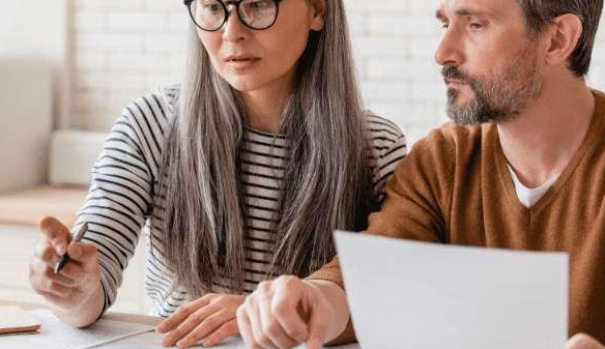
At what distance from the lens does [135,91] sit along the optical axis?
134 inches

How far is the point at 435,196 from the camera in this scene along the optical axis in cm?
164

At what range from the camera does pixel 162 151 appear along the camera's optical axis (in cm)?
178

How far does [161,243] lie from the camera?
182cm

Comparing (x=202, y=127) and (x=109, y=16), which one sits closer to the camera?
(x=202, y=127)

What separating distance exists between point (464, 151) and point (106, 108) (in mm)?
2077

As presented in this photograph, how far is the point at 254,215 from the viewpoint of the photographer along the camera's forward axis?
71.0 inches

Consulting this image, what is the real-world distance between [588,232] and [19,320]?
3.06 ft

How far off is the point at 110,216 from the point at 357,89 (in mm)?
559

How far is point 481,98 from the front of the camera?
5.01 ft

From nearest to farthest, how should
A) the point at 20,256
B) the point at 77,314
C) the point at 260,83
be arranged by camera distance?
the point at 77,314, the point at 260,83, the point at 20,256

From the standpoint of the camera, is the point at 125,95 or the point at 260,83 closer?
the point at 260,83

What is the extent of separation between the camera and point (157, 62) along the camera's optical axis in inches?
132

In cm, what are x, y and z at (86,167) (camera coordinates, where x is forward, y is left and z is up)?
(332, 78, 3)

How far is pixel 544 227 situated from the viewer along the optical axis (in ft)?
5.04

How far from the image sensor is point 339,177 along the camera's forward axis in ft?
5.70

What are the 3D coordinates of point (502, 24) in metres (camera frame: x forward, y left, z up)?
(1.54, -0.34, 0.26)

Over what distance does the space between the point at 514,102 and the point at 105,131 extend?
2.19 m

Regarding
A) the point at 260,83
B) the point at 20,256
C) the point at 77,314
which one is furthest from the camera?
the point at 20,256

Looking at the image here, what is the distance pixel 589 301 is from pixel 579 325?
46 millimetres

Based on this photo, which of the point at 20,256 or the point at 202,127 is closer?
the point at 202,127

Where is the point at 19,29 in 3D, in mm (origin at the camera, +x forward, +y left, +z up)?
(3477, 1071, 549)

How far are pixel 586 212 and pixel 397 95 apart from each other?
162 cm
